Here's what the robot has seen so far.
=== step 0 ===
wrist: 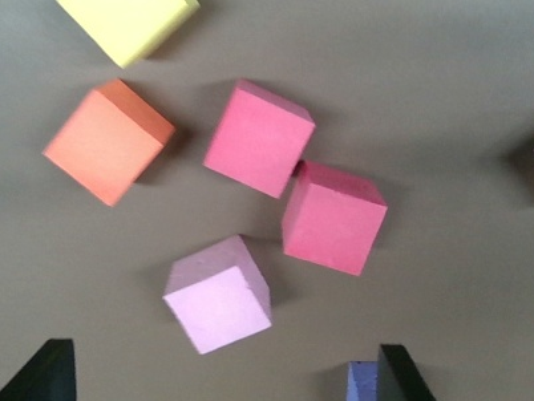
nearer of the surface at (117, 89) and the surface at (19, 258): the surface at (117, 89)
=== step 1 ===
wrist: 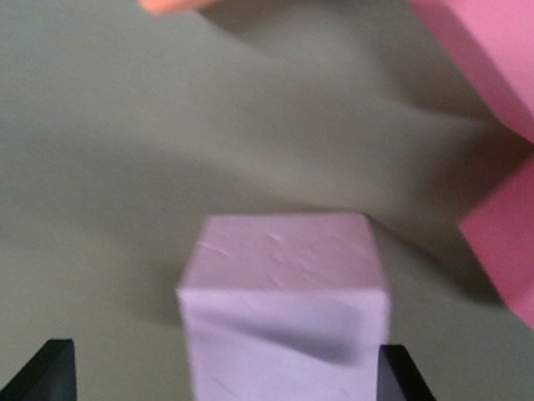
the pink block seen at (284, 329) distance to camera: 16 centimeters
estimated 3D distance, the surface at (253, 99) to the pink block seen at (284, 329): 9 centimeters
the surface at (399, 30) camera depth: 18 centimeters
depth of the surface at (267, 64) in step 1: 19 centimeters
